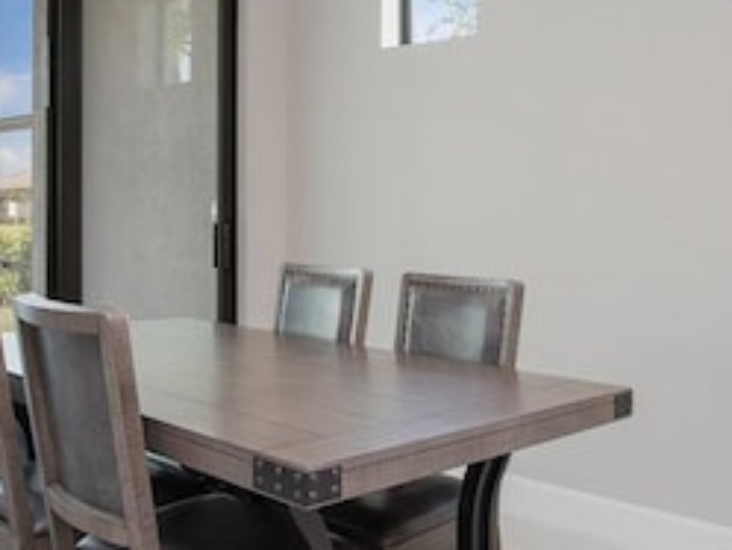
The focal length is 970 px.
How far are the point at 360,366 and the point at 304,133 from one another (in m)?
2.41

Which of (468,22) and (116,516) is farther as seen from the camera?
(468,22)

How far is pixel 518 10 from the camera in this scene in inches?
145

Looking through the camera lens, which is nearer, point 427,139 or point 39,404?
point 39,404

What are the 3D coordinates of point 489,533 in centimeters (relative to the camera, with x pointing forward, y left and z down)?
(223, -28, 58)

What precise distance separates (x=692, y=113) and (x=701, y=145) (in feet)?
0.37

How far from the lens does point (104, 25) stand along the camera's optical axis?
425 centimetres

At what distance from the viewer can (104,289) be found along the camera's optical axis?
432 centimetres

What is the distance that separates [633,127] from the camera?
3377mm

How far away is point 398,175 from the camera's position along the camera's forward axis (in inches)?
166

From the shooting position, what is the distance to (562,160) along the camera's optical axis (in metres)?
3.60

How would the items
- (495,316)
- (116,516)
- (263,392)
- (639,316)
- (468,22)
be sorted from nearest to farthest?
(116,516) < (263,392) < (495,316) < (639,316) < (468,22)

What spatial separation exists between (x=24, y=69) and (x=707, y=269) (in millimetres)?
2838

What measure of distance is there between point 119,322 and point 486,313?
116cm

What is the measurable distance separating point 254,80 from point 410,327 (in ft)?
7.43

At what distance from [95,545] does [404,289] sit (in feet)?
3.71

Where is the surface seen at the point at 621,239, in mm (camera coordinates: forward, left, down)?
(3446, -913, -130)

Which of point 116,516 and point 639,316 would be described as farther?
point 639,316

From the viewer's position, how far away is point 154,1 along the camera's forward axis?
444 centimetres

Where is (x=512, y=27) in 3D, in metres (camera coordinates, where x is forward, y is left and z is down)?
(3.72, -0.57, -0.97)

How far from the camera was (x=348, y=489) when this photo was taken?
1597mm

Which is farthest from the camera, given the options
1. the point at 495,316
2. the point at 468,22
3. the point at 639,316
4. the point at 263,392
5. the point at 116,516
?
the point at 468,22

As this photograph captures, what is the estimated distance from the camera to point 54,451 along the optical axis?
1957 millimetres
